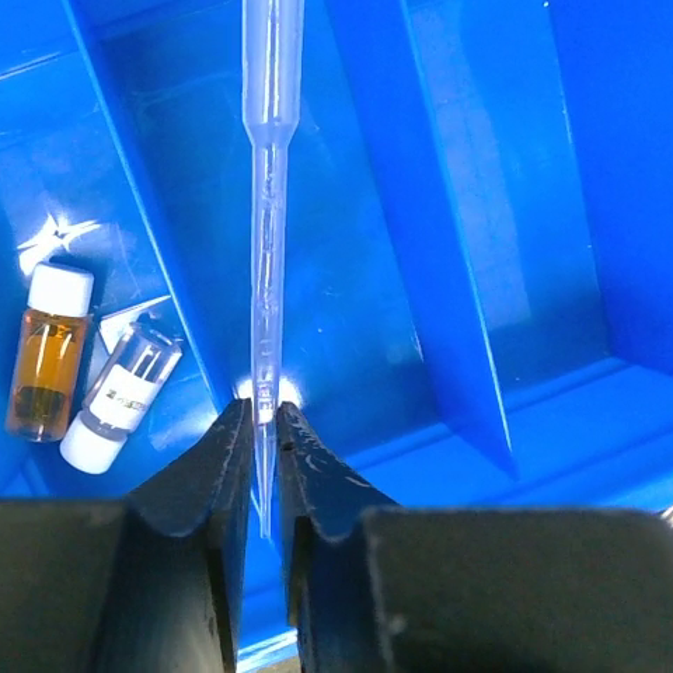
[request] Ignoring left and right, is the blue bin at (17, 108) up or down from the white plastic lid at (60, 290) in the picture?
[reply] Up
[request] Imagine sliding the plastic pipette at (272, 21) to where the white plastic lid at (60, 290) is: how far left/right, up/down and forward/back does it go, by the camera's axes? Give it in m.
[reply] Left 0.071 m, down 0.046 m and forward 0.077 m
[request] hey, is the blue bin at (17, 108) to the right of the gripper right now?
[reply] No
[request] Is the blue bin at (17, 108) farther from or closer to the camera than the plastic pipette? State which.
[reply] Farther
